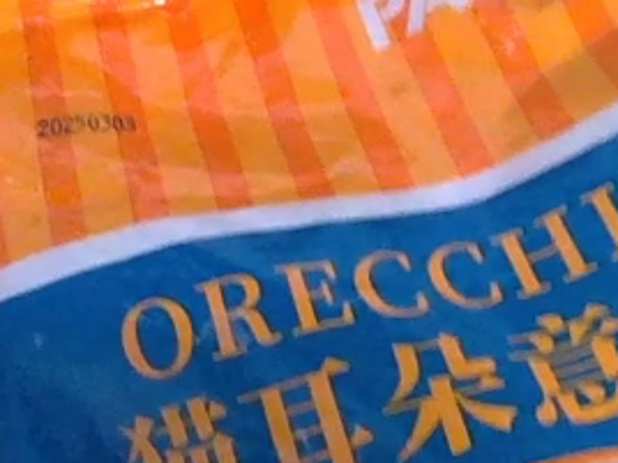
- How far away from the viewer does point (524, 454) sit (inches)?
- 4.6 in
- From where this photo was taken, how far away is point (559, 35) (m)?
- 0.154 m
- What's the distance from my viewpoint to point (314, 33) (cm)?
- 16.2 cm
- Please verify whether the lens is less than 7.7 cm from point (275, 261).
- no
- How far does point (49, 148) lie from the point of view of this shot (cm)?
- 14.1 cm
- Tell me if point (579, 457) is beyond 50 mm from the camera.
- yes
